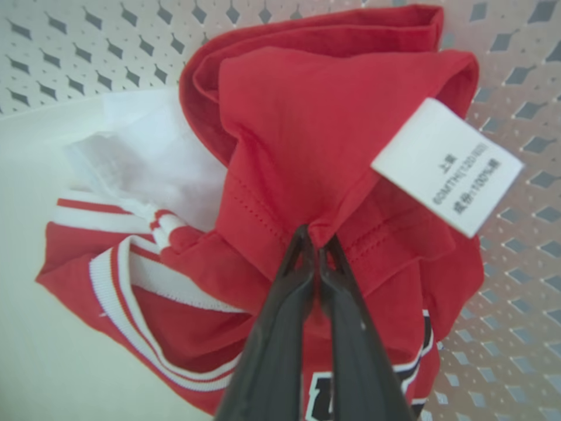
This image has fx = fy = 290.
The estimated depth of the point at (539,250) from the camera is 10.1 cm.
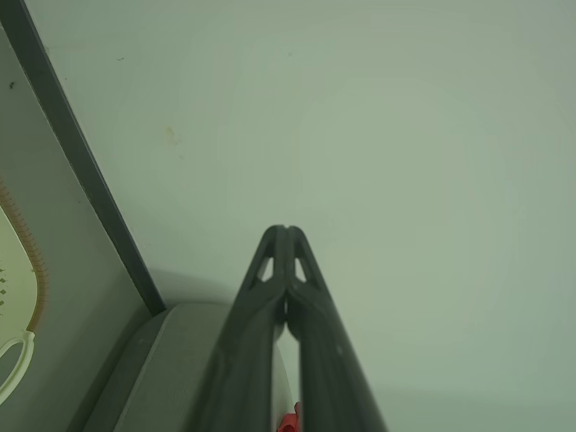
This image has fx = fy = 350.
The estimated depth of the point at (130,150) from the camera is 58.6 cm.
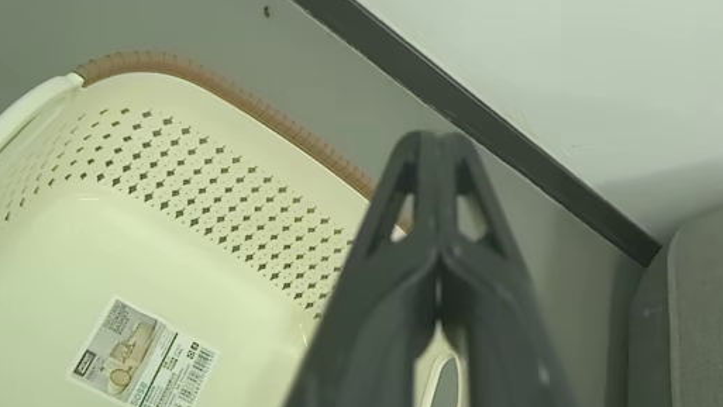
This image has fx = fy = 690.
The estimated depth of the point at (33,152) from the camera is 39.6 cm.
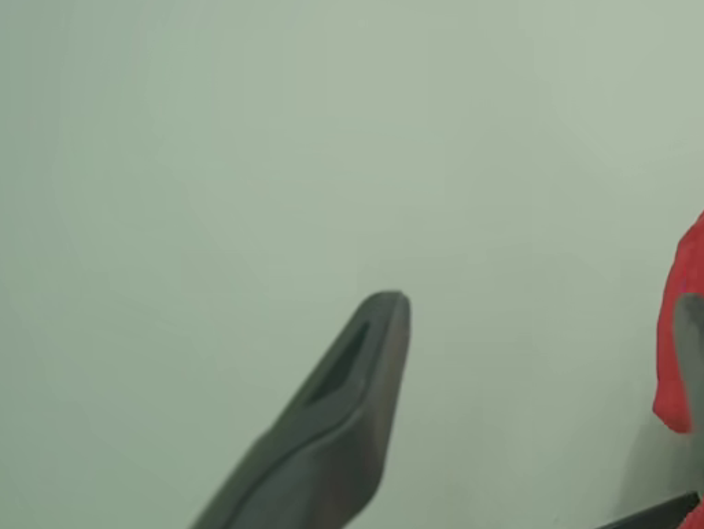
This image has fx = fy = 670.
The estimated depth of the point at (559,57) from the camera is 47.9 cm.
